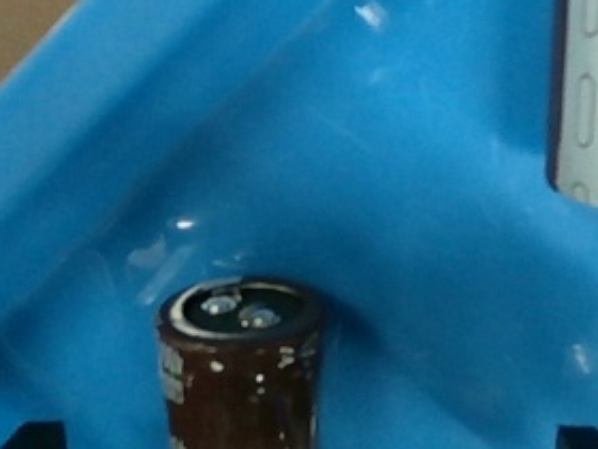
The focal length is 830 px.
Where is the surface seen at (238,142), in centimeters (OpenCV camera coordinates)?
(-1.1, -1.5, 15.1)

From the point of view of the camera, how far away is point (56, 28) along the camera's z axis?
0.120 meters

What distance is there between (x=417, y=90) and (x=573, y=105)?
33 millimetres

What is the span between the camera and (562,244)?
0.149 m

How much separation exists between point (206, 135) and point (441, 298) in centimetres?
5.3

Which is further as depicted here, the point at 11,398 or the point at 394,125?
the point at 11,398

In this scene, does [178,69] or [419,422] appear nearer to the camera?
[178,69]

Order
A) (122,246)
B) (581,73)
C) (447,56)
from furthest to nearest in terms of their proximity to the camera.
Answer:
(122,246), (447,56), (581,73)

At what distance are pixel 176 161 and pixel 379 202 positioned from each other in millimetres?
38

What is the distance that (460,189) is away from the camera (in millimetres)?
148

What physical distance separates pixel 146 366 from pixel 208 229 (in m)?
0.032

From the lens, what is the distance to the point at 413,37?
0.461 feet

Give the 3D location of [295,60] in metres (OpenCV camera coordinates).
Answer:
(0.000, -0.029, 0.145)

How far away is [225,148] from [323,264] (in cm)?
2.8

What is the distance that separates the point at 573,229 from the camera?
0.485ft

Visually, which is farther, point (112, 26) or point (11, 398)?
point (11, 398)

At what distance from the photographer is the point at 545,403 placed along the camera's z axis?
0.159 m

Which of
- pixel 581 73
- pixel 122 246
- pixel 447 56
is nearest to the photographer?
pixel 581 73

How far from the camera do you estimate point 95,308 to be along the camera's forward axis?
167 mm

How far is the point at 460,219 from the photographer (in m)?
0.150

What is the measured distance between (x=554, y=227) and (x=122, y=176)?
0.078m

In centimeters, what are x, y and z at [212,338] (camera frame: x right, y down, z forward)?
(-1.4, 1.8, 13.8)

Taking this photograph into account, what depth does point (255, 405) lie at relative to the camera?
138mm
